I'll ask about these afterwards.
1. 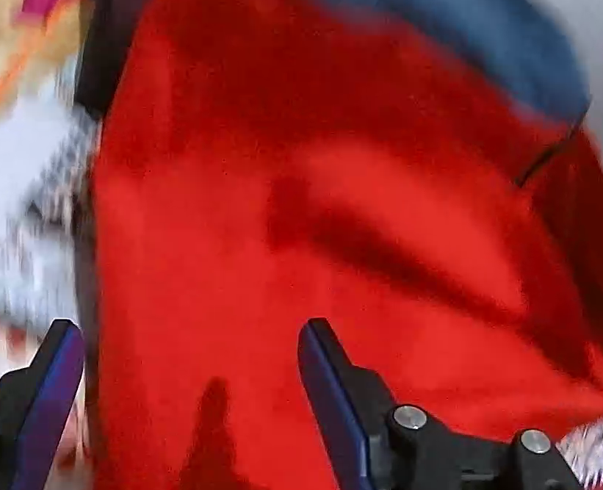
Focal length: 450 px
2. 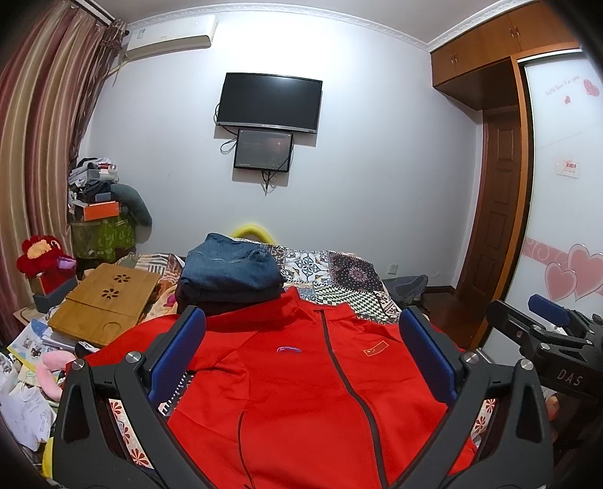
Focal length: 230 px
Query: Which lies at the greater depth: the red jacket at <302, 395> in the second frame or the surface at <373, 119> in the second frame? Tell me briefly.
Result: The surface at <373, 119> in the second frame lies farther out.
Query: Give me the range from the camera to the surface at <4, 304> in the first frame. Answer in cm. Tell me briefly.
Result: Somewhere near 15.3 centimetres.
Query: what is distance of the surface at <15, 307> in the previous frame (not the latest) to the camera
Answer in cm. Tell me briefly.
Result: About 15.5 centimetres.
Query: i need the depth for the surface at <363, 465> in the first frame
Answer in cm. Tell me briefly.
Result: 7.5 centimetres, roughly.
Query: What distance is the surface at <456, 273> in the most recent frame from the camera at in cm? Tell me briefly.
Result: The surface at <456, 273> in the most recent frame sits about 199.2 centimetres away.
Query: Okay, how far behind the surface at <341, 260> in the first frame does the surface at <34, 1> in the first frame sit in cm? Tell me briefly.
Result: That's about 11.0 centimetres.
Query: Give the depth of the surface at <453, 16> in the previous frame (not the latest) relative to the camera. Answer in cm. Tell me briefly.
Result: About 16.9 centimetres.
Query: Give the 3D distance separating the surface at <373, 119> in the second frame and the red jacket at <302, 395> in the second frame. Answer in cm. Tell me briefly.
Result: Around 179.3 centimetres, point to point.
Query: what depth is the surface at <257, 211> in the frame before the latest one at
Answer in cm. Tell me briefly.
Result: Roughly 19.8 centimetres.
